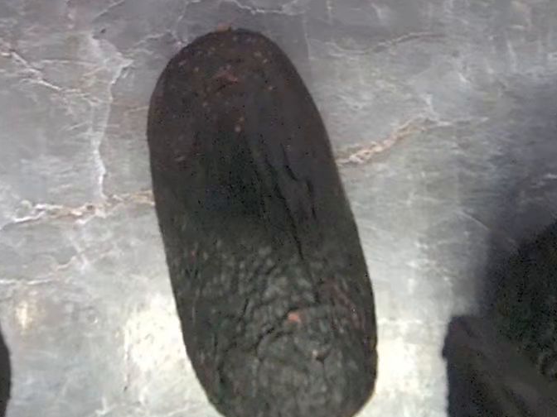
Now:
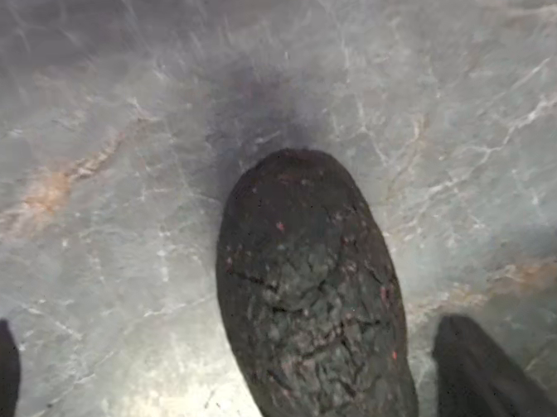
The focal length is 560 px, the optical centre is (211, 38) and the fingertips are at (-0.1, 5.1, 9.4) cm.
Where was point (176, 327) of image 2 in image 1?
[407, 342]
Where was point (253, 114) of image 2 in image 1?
[550, 146]
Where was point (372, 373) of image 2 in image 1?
out of view
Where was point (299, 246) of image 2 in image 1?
out of view
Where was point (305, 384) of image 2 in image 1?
out of view
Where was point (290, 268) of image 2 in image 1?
out of view
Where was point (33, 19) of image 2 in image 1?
out of view
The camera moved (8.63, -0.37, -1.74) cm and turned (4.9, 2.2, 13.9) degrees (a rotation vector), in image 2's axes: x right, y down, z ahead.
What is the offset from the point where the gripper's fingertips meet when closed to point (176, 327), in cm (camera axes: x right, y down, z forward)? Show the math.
Match in image 1: (407, 342)
Lens distortion: small
Without the rotation = (407, 342) rotated by (-4.9, -2.2, -13.9) degrees = (467, 345)
Parallax in x = 467 - 176 = 291 px
Pixels from centre = 467 - 211 = 256 px
Depth = (focal length × move right - pixels from centre × move ahead) / parallax = (560 × 8.63 - 256 × (-1.74)) / 291 = (4832.8 - (-445.44)) / 291 = 5278.24 / 291 = 18.1 cm
Right of the camera ≈ -1.2 cm
Down from the camera ≈ 8.8 cm
Offset = (right, down, depth) - fingertips = (-1.2, 8.8, 18.1) - (-0.1, 5.1, 9.4) = (-1.1, 3.7, 8.7) cm
Would closing now pinch that exact spot? no
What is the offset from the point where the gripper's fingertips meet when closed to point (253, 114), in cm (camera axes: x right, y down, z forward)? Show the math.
Match in image 1: (550, 146)
Lens distortion: small
Without the rotation = (550, 146) rotated by (-4.9, -2.2, -13.9) degrees = (547, 111)
Parallax in x = 547 - 253 = 294 px
Pixels from centre = 547 - 211 = 336 px
Depth = (focal length × move right - pixels from centre × move ahead) / parallax = (560 × 8.63 - 336 × (-1.74)) / 294 = (4832.8 - (-584.64)) / 294 = 5417.44 / 294 = 18.4 cm
Right of the camera ≈ 1.4 cm
Down from the camera ≈ 2.3 cm
Offset = (right, down, depth) - fingertips = (1.4, 2.3, 18.4) - (-0.1, 5.1, 9.4) = (1.5, -2.8, 9.0) cm
Would closing now pinch that exact spot? no
